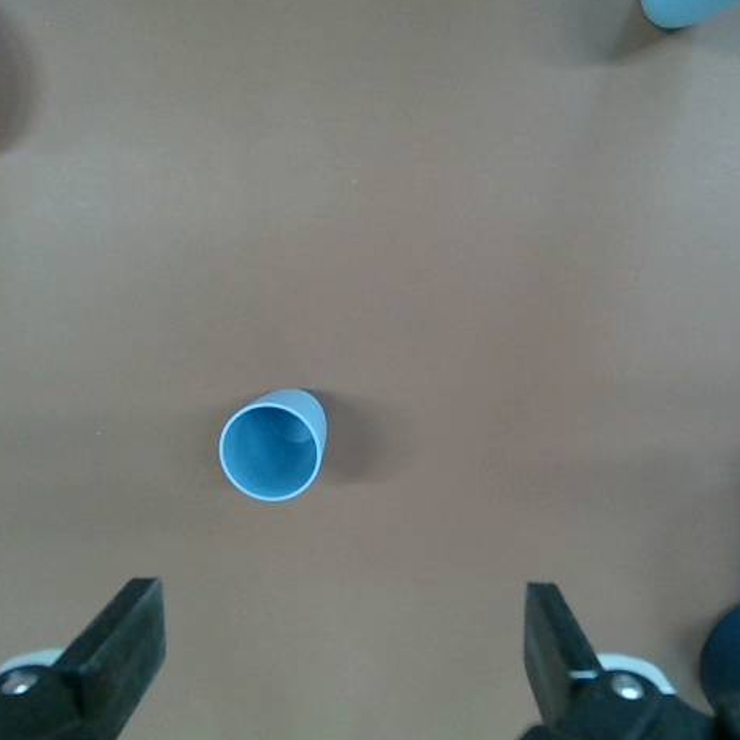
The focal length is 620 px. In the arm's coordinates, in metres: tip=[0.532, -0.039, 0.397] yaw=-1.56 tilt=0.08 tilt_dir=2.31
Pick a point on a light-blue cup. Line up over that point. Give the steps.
Light-blue cup: at (271, 446)
Going straight down, the gripper lands at: (399, 366)
Error right in the image ≈ -0.112 m
Error up in the image ≈ -0.067 m
Image right, in the arm's axes = (cos(yaw), sin(yaw)) = (cos(-1.56), sin(-1.56)) = (0.011, -1.000)
Image up, in the arm's axes = (-sin(yaw), cos(yaw)) = (1.000, 0.011)
Move = error right × image right + error up × image up = -0.112 × (0.011, -1.000) + (-0.067) × (1.000, 0.011) = (-0.068, 0.111) m
New position = tip + move = (0.532, -0.039) + (-0.068, 0.111) = (0.464, 0.072) m
Length of the move = √((-0.068)² + 0.111²) = 0.130 m
Lined up already (within 0.02 m)? 0.130 ≥ 0.02, so no
